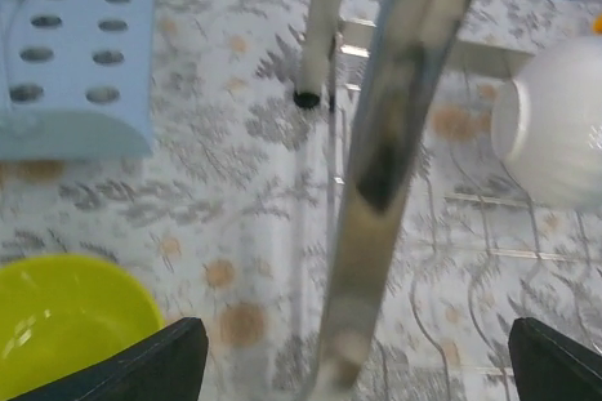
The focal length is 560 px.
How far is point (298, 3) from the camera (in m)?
0.499
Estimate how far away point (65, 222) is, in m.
0.361
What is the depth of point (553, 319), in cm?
41.5
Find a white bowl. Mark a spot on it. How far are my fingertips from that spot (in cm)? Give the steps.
Where the fingertips would meet: pixel (360, 323), depth ≈ 14.9 cm
White bowl: pixel (569, 112), depth ≈ 33.0 cm
Ahead = object depth − fingertip depth = 33.0 − 14.9 = 18.1 cm
Right of the fingertips ≈ 12.2 cm
Down from the fingertips ≈ -10.3 cm
Distance = √(ahead² + right² + down²) = √(18.1² + 12.2² + (-10.3)²) = 24.1 cm
